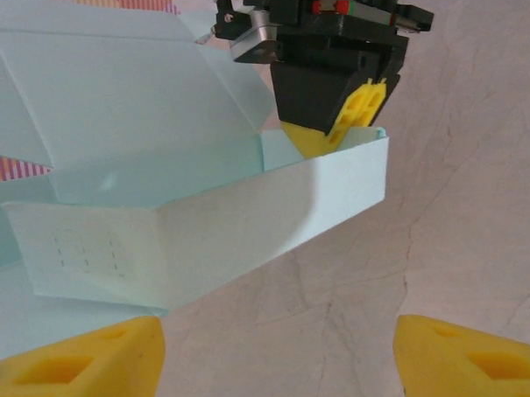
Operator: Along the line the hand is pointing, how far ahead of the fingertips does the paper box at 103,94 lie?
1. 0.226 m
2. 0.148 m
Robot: 2. 0.148 m
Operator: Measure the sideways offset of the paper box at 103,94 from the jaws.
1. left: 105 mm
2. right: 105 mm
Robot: 1. left: 105 mm
